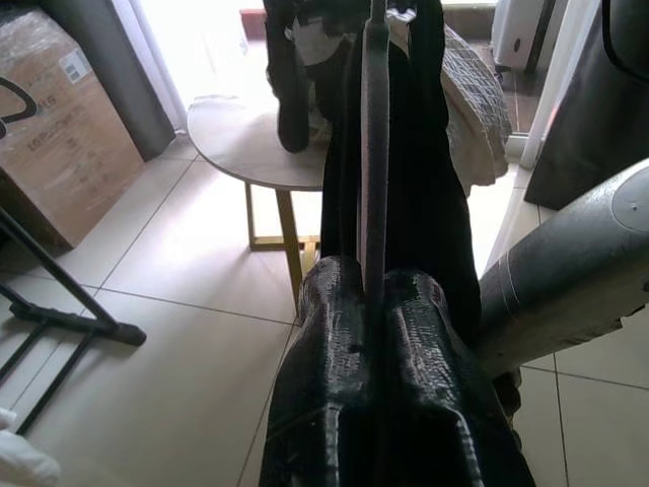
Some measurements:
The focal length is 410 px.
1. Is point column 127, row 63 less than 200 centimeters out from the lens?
Yes
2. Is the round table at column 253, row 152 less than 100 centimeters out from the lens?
Yes
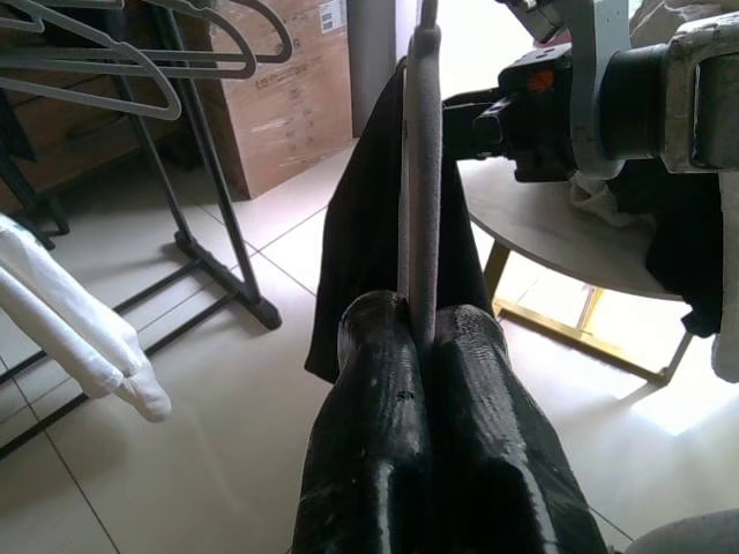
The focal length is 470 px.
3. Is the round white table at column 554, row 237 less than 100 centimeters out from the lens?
Yes
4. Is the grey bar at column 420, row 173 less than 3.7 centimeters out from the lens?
No
